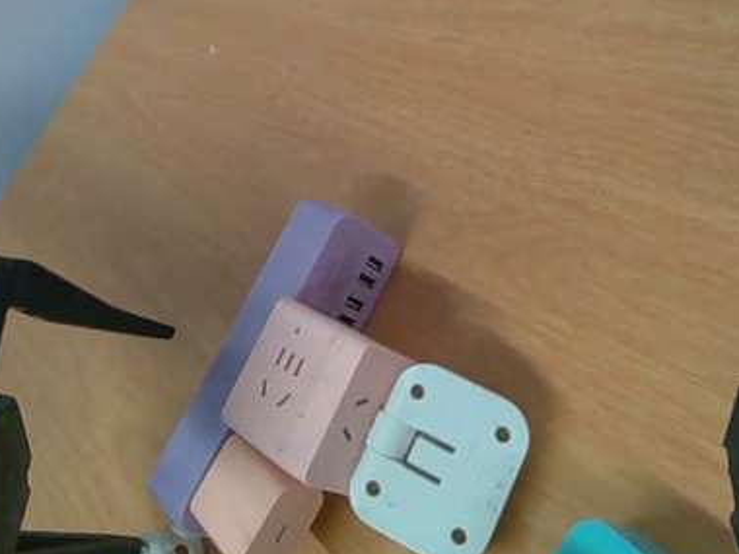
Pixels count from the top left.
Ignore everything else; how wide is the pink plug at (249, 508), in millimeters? My estimate is 48 millimeters.
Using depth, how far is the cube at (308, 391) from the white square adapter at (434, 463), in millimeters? roughly 57 millimeters
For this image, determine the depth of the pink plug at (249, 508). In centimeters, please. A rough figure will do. 31 centimeters, roughly.
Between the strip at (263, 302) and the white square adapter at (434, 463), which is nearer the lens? It's the white square adapter.
